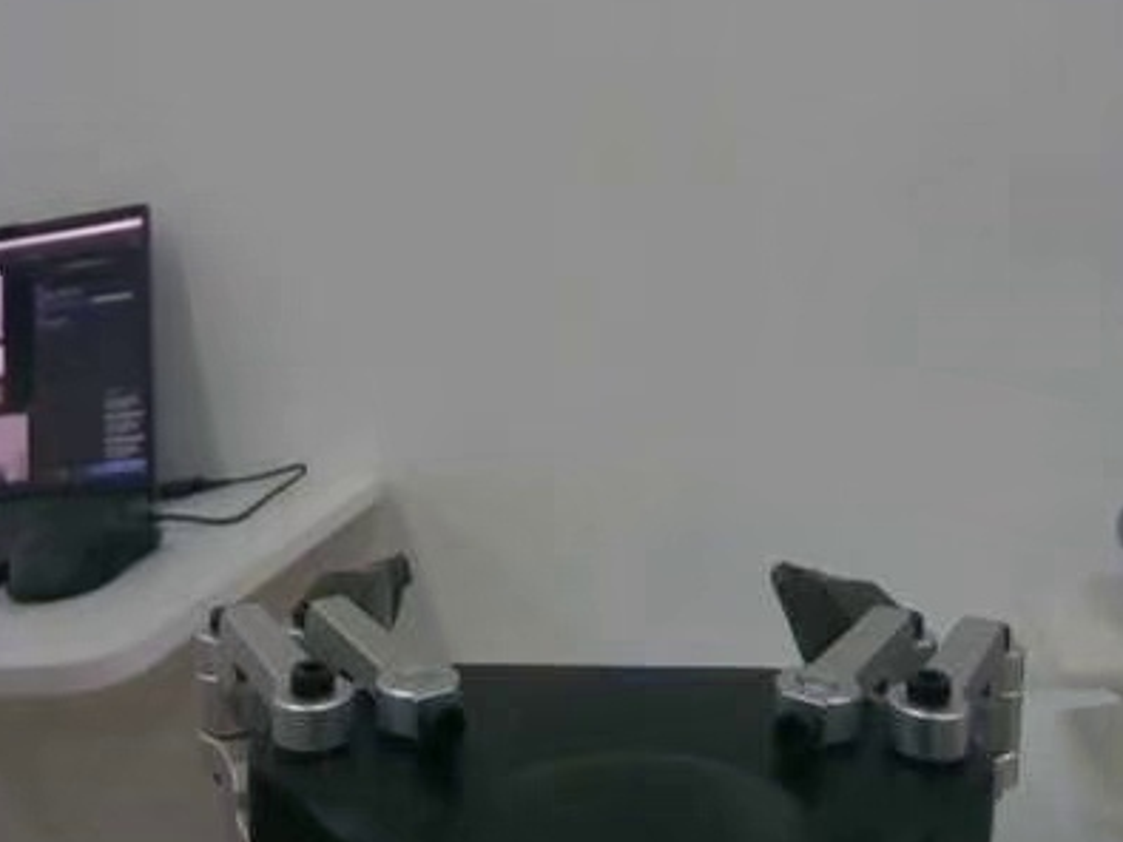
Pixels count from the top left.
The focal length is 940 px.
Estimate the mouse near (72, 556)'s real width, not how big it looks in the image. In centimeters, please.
To fit around the mouse near (72, 556), the fingers should spread 4 cm.
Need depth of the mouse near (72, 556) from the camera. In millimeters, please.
The z-distance from the camera to the mouse near (72, 556) is 573 mm.
